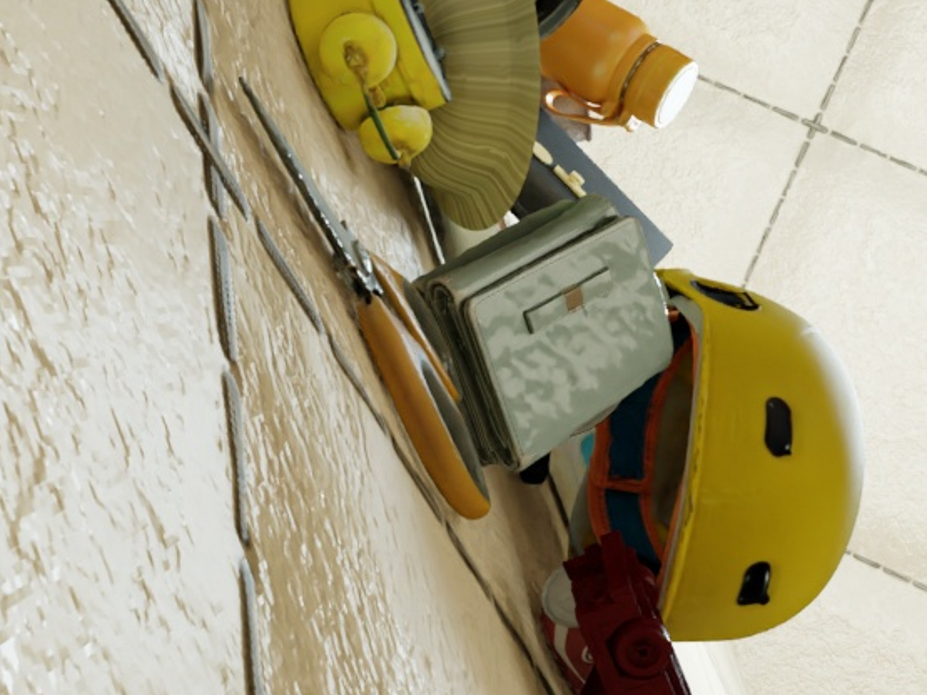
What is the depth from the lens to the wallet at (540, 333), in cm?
72.9
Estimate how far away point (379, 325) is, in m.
0.564
